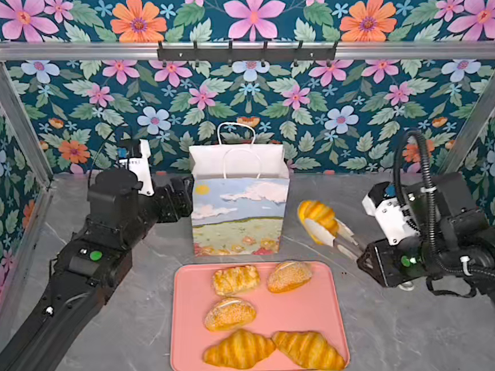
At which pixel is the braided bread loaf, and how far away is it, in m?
(228, 281), 0.963 m
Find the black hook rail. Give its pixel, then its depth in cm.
(230, 52), 92.2 cm
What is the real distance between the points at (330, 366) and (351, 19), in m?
0.739
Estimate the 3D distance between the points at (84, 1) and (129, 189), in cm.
54.5
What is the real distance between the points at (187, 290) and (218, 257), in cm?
11.9
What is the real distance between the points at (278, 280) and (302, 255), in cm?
13.3
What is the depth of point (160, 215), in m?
0.680
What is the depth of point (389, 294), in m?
0.997
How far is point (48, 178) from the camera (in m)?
1.256
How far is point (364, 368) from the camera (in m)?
0.884
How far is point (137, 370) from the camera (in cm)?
88.4
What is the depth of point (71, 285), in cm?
51.6
